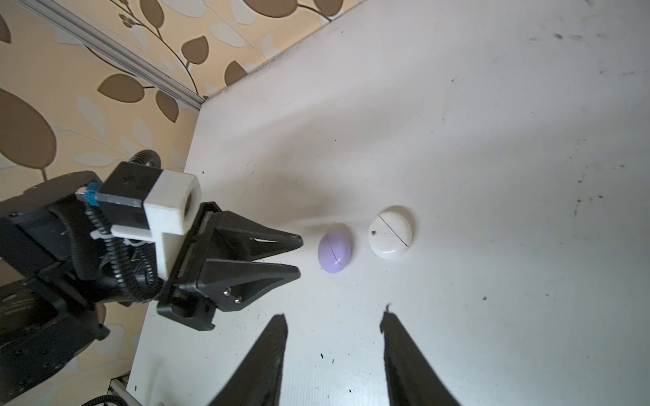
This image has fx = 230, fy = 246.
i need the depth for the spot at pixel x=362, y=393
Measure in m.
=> 0.241 meters.
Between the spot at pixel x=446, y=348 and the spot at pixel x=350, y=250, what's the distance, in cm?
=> 13.4 centimeters.
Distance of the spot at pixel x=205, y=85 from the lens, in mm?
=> 689 millimeters.
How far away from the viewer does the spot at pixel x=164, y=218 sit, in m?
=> 0.143 meters.
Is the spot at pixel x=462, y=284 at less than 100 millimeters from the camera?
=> No.
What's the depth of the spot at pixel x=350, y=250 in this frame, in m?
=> 0.294 meters.
